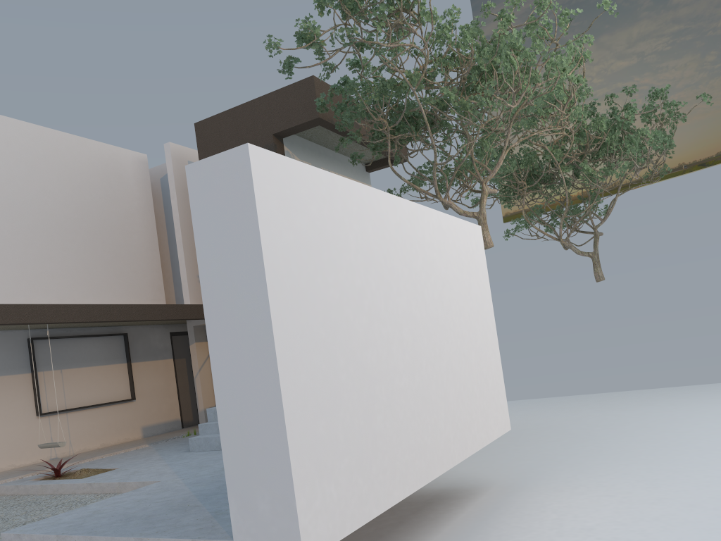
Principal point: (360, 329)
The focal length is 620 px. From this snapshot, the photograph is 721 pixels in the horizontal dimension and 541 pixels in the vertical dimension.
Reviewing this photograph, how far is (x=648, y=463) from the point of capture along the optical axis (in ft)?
23.9

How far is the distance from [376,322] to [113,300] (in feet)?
28.7

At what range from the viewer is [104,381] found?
11.4 metres

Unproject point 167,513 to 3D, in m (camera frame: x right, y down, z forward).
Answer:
(-1.44, 1.37, 4.63)

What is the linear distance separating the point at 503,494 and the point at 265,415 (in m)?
4.12

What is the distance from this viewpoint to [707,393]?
12327 millimetres

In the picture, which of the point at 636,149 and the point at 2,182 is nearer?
the point at 2,182

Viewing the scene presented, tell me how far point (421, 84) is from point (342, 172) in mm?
5166

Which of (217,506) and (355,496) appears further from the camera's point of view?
(217,506)

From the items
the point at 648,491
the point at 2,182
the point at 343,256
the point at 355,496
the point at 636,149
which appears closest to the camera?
the point at 355,496

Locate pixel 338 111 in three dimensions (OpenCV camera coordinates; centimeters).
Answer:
(-32, -316, 902)

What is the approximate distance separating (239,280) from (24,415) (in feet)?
26.8

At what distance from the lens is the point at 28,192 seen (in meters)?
10.6

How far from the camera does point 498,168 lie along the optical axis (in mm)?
9399

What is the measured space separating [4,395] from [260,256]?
322 inches

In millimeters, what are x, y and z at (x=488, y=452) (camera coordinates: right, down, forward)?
(1925, 1847, 9313)

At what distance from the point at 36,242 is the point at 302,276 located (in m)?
8.64

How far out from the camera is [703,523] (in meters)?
5.02

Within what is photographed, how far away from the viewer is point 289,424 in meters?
3.47

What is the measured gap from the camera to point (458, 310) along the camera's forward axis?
6.11 metres

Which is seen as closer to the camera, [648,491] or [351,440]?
[351,440]

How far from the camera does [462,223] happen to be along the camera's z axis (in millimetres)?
6618

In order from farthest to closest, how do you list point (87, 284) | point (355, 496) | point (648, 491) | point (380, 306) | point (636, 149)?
point (636, 149), point (87, 284), point (648, 491), point (380, 306), point (355, 496)
